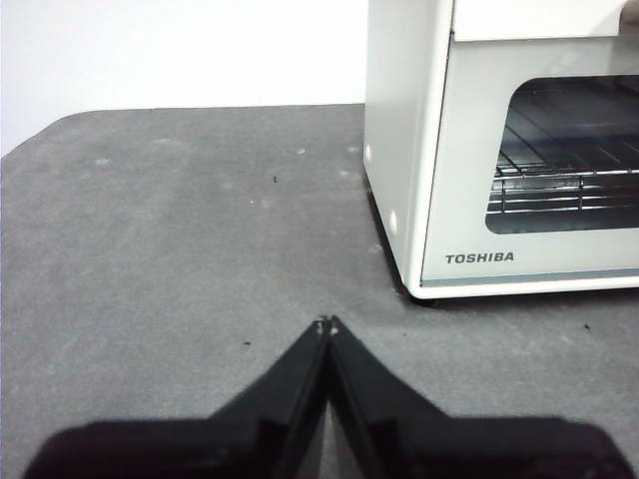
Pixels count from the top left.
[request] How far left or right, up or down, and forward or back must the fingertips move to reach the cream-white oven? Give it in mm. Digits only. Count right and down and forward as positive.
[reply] [+86, -44, +127]
